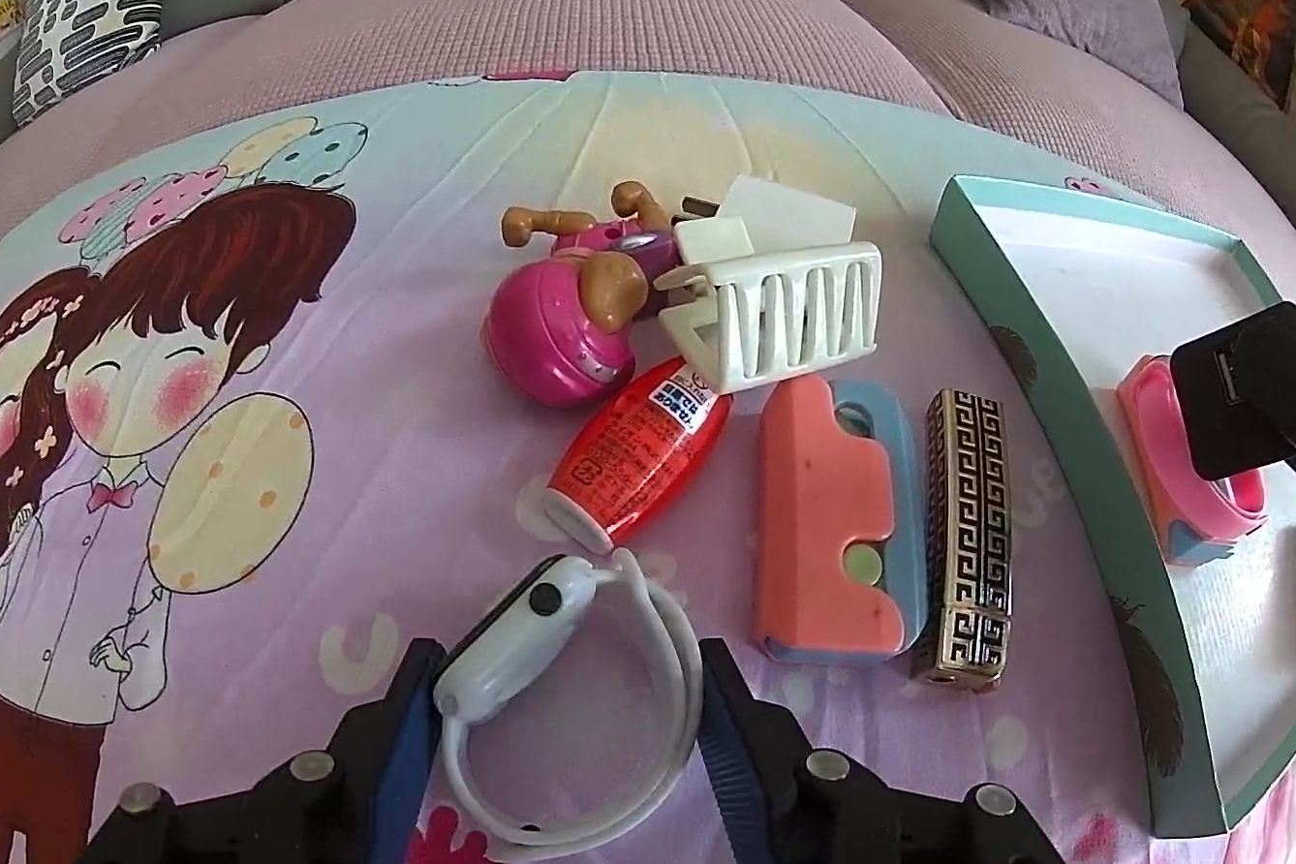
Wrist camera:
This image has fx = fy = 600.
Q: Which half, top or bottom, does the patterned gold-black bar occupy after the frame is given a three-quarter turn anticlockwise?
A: bottom
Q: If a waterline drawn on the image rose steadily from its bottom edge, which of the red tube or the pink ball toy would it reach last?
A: the pink ball toy
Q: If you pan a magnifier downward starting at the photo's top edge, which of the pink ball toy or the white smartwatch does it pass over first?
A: the pink ball toy
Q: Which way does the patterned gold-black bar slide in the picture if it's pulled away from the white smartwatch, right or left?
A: right
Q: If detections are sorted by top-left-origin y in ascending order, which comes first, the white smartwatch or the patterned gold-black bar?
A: the patterned gold-black bar
